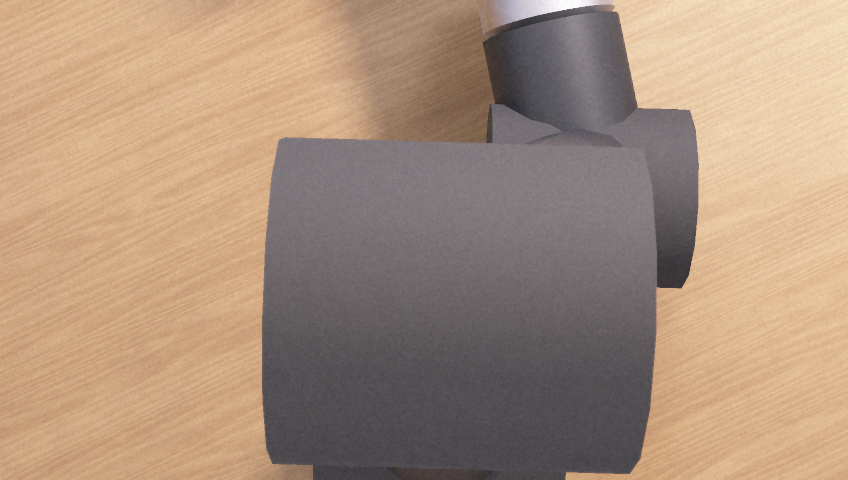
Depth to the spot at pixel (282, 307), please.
31 cm.
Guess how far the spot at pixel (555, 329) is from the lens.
31 cm.
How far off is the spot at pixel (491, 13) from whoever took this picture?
62 cm.
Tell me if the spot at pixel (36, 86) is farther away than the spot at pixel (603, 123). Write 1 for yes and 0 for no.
1
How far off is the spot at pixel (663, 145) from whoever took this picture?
60 cm.
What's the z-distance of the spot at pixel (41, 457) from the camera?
68 cm.
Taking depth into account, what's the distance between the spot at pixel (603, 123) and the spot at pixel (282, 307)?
32 cm.
